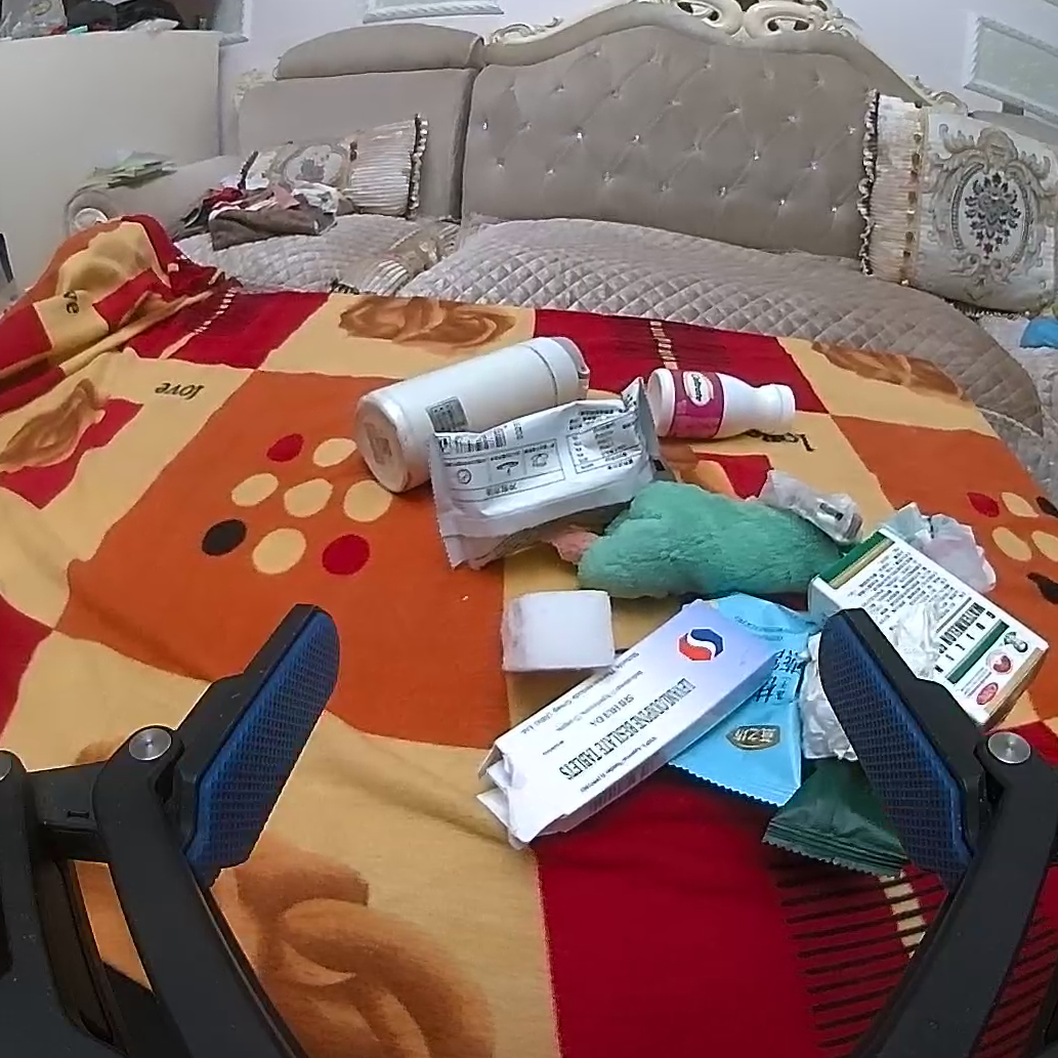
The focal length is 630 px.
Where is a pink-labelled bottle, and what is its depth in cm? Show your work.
Position in the image: (717, 407)
Opposite edges: (714, 372), (716, 439)
Size in pixels = √((716 − 714)² + (439 − 372)²) = 67 px
True size ≈ 4.9 cm
Distance from the camera = focal length × true size ÷ size in pixels = 630 × 4.9 ÷ 67 = 46.1 cm
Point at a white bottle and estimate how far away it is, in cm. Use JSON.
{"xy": [466, 407], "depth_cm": 38.4}
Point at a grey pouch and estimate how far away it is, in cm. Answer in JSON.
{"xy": [538, 478], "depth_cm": 31.5}
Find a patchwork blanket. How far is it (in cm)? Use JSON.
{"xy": [200, 499], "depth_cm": 35.9}
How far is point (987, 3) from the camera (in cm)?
131.8
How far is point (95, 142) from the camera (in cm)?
124.9
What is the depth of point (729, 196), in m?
1.535
